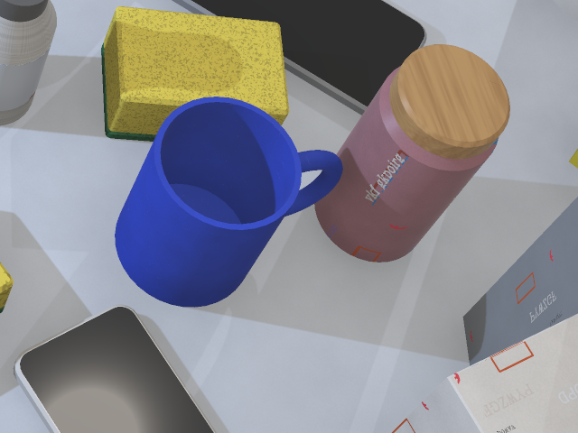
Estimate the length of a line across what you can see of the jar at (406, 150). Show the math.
True span ≈ 6.1 cm
Opposite edges: (359, 119), (463, 188)
Apparent span = √((463 - 359)² + (188 - 119)²) = 125 px
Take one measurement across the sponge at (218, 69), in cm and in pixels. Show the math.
True span ≈ 9.5 cm
Opposite edges: (102, 75), (283, 66)
Apparent span = √((283 - 102)² + (75 - 66)²) = 181 px
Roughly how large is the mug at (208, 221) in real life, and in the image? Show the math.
True span ≈ 10.9 cm
Opposite edges: (161, 300), (271, 117)
Apparent span = √((271 - 161)² + (300 - 117)²) = 214 px
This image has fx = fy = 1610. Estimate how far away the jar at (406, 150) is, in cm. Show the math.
Distance from the camera = focal length · true span / apparent span = 1610 · 6.1 / 125 = 78.6 cm
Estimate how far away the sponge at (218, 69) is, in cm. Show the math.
Distance from the camera = focal length · true span / apparent span = 1610 · 9.5 / 181 = 84.5 cm
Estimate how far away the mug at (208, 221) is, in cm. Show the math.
Distance from the camera = focal length · true span / apparent span = 1610 · 10.9 / 214 = 82.0 cm
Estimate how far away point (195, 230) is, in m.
0.74
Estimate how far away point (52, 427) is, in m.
0.75
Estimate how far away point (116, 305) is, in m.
0.79
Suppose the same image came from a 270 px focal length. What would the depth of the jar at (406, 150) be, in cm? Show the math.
Distance from the camera = focal length · true span / apparent span = 270 · 6.1 / 125 = 13.2 cm
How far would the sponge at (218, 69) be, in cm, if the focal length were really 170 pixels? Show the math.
Distance from the camera = focal length · true span / apparent span = 170 · 9.5 / 181 = 8.9 cm
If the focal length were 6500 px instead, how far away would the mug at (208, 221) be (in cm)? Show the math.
Distance from the camera = focal length · true span / apparent span = 6500 · 10.9 / 214 = 331.1 cm
